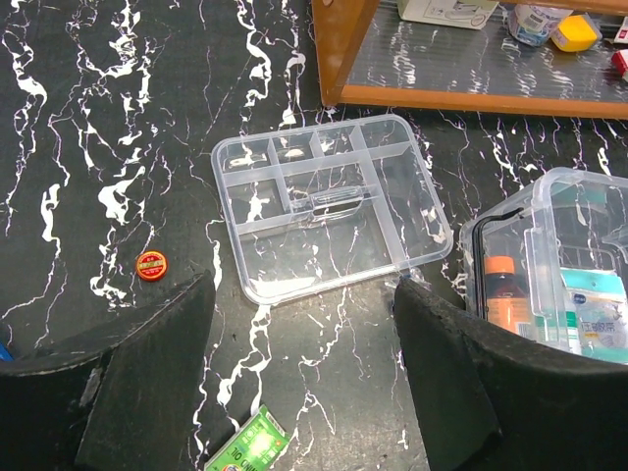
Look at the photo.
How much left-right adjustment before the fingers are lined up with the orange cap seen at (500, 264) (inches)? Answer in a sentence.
Seen from the wrist camera, the orange cap seen at (500, 264) is offset from the fingertips by 7.0 inches to the right.
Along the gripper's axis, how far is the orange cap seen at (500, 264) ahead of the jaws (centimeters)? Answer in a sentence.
The remaining forward travel before the fingers are even with the orange cap seen at (500, 264) is 12.8 centimeters.
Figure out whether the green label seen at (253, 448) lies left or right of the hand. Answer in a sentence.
The lateral correction needed for the green label seen at (253, 448) is to the left.
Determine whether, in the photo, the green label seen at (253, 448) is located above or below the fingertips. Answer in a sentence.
The green label seen at (253, 448) appears below the fingertips in the photo.
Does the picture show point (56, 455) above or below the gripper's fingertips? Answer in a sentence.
In the picture, point (56, 455) is below the gripper's fingertips.
